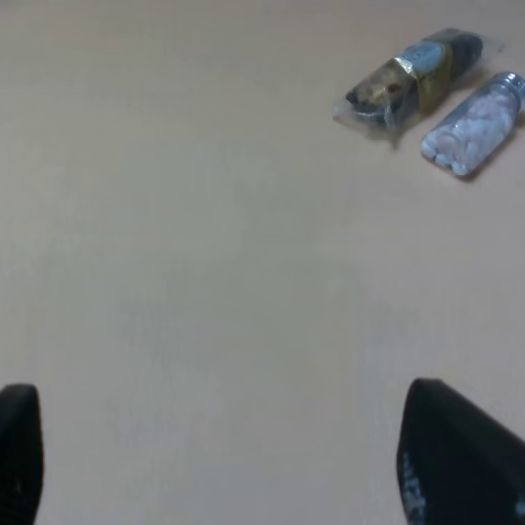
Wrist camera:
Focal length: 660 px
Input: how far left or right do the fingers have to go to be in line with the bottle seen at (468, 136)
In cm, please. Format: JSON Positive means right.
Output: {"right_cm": 19.8}
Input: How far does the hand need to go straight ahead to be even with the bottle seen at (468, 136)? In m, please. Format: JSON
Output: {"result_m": 0.388}
